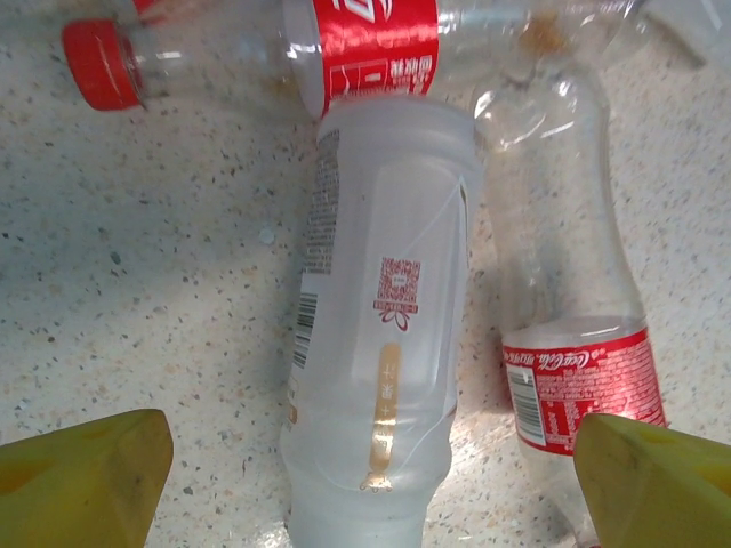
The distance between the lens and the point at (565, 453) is 18 centimetres.
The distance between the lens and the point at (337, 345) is 15 centimetres.
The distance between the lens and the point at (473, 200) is 16 centimetres.
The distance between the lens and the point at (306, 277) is 17 centimetres.
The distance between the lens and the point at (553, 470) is 19 centimetres.
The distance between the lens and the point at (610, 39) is 22 centimetres.
